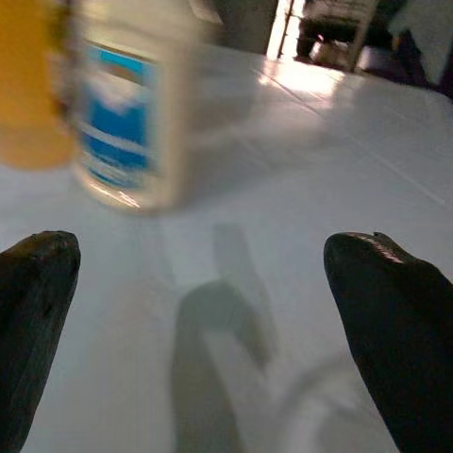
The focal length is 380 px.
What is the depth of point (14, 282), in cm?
7.0
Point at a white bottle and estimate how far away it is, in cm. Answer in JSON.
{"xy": [140, 42], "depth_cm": 14.1}
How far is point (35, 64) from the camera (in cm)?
18.8
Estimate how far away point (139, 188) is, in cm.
17.8
